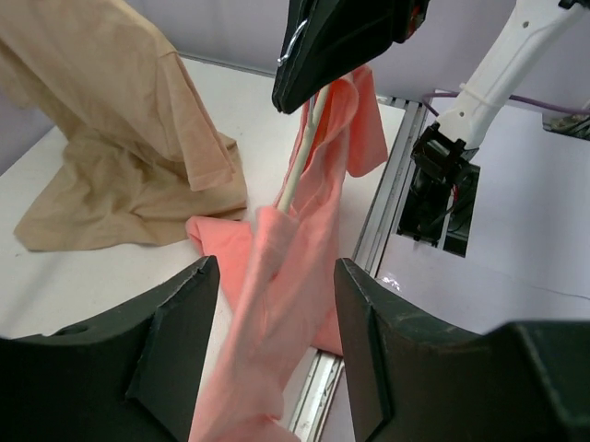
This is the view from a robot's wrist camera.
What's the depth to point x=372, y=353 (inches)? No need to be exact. In camera coordinates, point x=372, y=353 has a depth of 3 inches.
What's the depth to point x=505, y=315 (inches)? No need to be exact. In camera coordinates, point x=505, y=315 has a depth of 21 inches.
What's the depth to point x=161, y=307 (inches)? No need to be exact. In camera coordinates, point x=161, y=307 has a depth of 4 inches.
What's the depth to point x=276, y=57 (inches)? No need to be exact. In camera coordinates, point x=276, y=57 has a depth of 35 inches.
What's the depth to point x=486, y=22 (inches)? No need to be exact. In camera coordinates, point x=486, y=22 has a depth of 25 inches.
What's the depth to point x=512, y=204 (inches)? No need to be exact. In camera coordinates, point x=512, y=204 has a depth of 25 inches.
